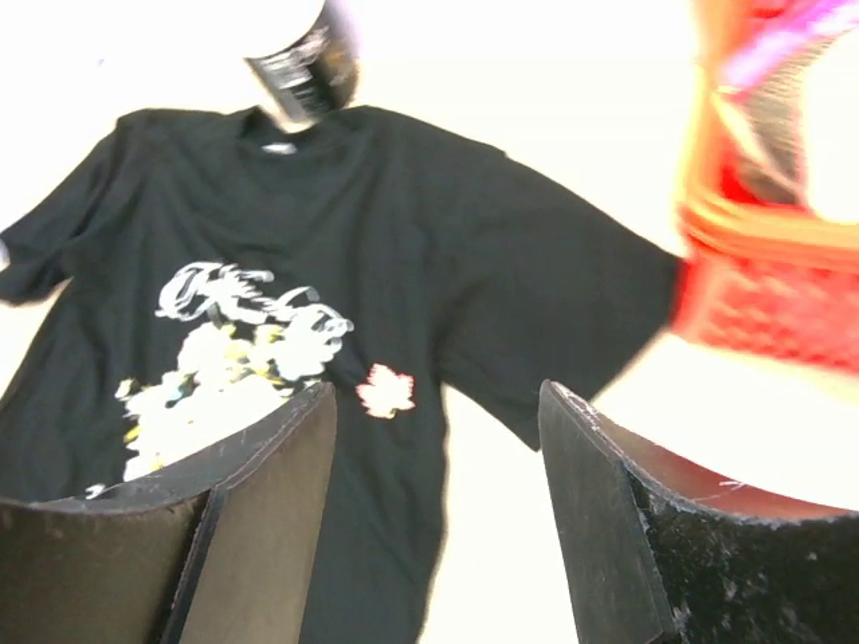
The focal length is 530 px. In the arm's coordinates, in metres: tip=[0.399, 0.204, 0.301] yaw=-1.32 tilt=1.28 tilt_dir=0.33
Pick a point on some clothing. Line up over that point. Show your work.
Clothing: pixel (371, 251)
Where the gripper would land: (531, 490)
Gap right in the image ≈ -0.132 m
Gap up in the image ≈ 0.214 m
Image right, in the arm's axes = (cos(yaw), sin(yaw)) = (cos(-1.32), sin(-1.32)) = (0.248, -0.969)
Image up, in the arm's axes = (-sin(yaw), cos(yaw)) = (0.969, 0.248)
Move = gap right × image right + gap up × image up = -0.132 × (0.248, -0.969) + 0.214 × (0.969, 0.248) = (0.175, 0.181) m
Target = tip + move = (0.399, 0.204) + (0.175, 0.181) = (0.574, 0.385) m
Length of the move = √(0.175² + 0.181²) = 0.252 m
Lined up to begin with (within 0.02 m)? 0.252 ≥ 0.02, so no
